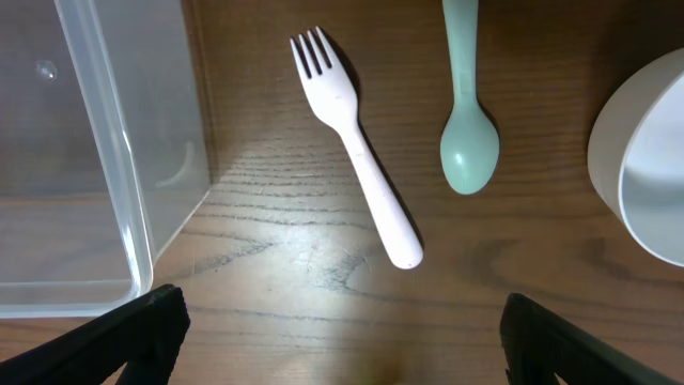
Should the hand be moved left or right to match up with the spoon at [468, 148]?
right
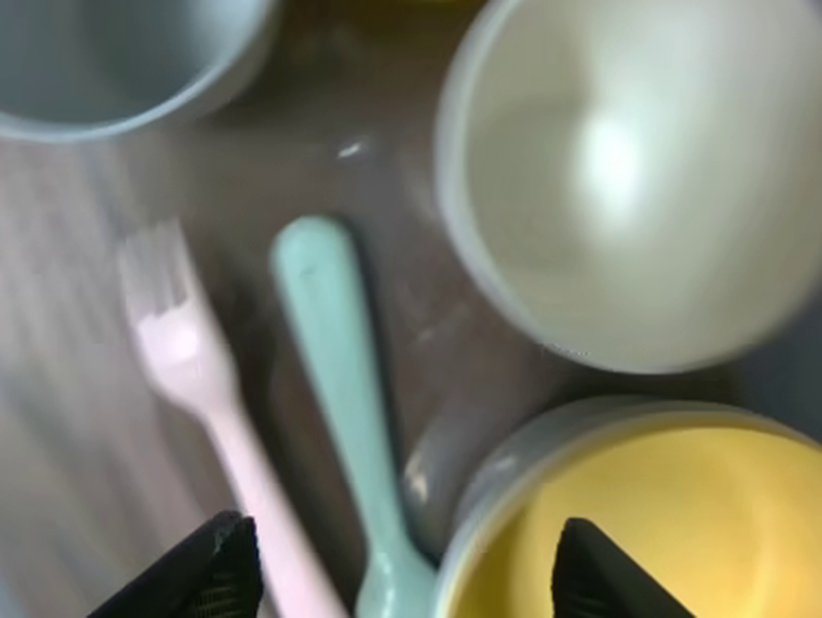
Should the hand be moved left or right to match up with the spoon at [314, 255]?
left
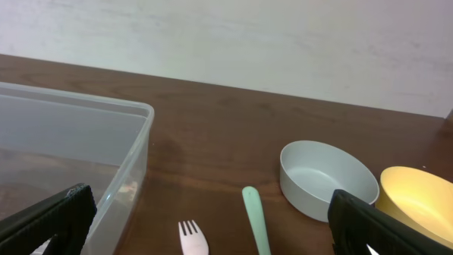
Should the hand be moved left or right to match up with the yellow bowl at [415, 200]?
right
